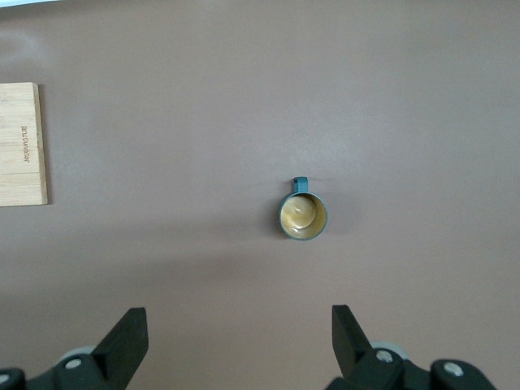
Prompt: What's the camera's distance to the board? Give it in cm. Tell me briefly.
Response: From the lens, the board is about 60.6 centimetres away.

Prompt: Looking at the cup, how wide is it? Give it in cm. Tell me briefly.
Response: From the image, the width of the cup is estimated at 8.9 centimetres.

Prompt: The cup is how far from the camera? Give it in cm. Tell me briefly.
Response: Relative to the camera, the cup sits at a depth of 61.8 centimetres.

